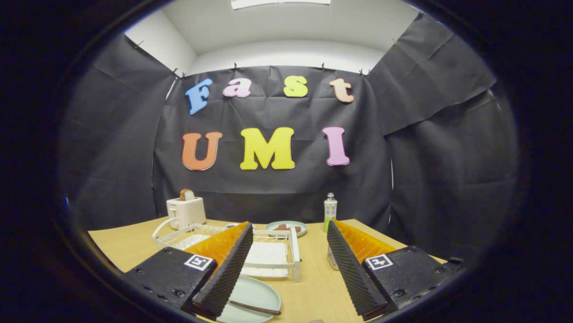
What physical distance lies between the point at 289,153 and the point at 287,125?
227 mm

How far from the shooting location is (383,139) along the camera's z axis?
0.993 m

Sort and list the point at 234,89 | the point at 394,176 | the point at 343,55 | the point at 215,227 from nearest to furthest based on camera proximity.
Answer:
the point at 215,227
the point at 394,176
the point at 234,89
the point at 343,55

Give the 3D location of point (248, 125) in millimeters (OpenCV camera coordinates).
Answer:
(-261, -288, 1027)

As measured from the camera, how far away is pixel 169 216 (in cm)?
51.5

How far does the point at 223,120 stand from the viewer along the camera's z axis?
40.17 inches

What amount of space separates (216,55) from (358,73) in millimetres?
1653

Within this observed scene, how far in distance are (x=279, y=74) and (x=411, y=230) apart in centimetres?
164.1

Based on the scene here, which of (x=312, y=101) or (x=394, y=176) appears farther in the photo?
(x=312, y=101)

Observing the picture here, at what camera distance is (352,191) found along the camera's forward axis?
3.130 ft

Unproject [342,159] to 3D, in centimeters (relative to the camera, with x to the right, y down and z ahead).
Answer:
(37.3, -1.7, 99.4)

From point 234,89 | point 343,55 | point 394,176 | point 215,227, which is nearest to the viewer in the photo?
point 215,227

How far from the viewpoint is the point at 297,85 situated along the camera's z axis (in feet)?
3.628

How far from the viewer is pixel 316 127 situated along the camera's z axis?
1.050m

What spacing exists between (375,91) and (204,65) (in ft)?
5.992

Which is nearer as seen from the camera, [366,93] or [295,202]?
[295,202]

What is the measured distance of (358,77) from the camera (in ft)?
3.786

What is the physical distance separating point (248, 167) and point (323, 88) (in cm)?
92.0

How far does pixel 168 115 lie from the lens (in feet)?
3.202

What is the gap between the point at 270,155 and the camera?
3.284ft

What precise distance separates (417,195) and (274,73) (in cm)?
147.7

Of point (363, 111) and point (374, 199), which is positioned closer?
point (374, 199)

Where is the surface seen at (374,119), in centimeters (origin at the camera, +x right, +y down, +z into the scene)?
(68.9, -37.8, 103.7)
